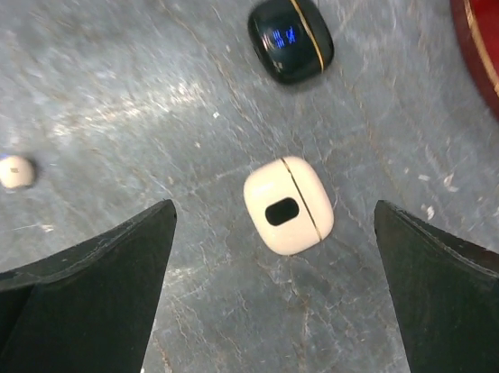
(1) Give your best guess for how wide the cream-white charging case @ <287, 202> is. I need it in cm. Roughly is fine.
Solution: 4
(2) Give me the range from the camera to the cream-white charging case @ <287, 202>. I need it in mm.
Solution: 194
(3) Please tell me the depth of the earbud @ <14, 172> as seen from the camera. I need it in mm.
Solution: 188
